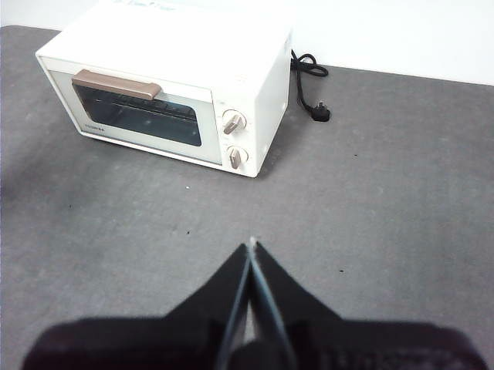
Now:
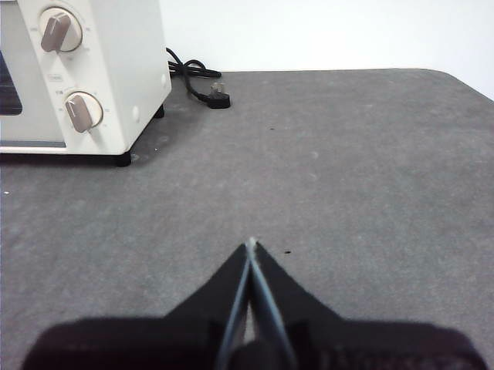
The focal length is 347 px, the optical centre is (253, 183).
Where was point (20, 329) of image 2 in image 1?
hidden
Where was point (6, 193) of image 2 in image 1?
[187, 187]
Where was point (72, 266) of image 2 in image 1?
[228, 250]
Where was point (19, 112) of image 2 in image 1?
[200, 145]
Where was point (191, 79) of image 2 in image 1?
[302, 76]
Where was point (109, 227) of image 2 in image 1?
[245, 227]
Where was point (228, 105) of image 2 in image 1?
[328, 119]
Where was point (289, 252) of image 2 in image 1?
[342, 271]
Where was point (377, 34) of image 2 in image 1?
[481, 55]
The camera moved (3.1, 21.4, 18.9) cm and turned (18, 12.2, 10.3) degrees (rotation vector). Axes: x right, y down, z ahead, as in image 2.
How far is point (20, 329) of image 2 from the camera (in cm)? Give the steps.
Same point in image 1: hidden, so can't triangulate
Depth by eye: about 23.1 cm
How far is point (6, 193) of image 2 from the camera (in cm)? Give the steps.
Same point in image 1: (187, 187)
Lens distortion: small
With the camera's turn undone = (187, 187) rotated by (-18, -12.2, -10.3) degrees = (111, 325)
Shift in y = 325 - 193 = 132 px
Pixels from centre = 325 - 183 = 142 px
Depth = (focal length * move down - pixels from centre * move ahead) / shift = (347 * 21.4 - 142 * 18.9) / 132 = (7425.8 - 2683.8) / 132 = 4742 / 132 = 35.9 cm
